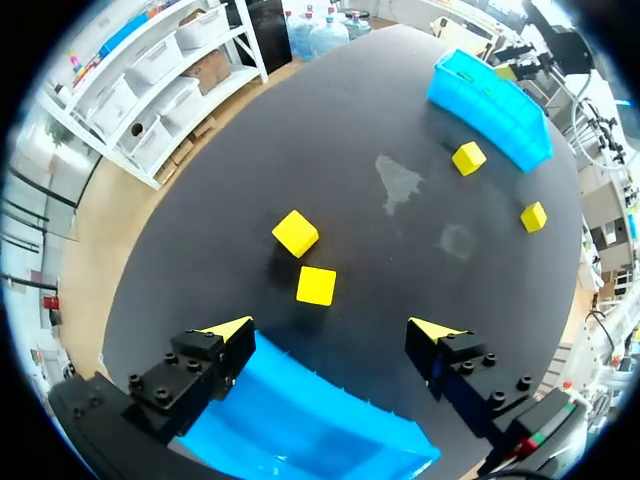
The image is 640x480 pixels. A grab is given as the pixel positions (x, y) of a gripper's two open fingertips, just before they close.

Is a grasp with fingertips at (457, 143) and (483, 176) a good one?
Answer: Yes

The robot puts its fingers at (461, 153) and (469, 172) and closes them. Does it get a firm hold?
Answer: No

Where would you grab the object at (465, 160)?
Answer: [[454, 145], [476, 180]]

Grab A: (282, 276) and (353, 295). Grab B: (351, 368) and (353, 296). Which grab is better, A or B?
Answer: A

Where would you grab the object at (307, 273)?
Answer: [[291, 281], [344, 291]]

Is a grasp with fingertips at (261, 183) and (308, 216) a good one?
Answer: No

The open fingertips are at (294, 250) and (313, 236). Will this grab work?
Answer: No

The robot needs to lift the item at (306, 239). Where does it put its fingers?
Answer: [[280, 220], [316, 255]]

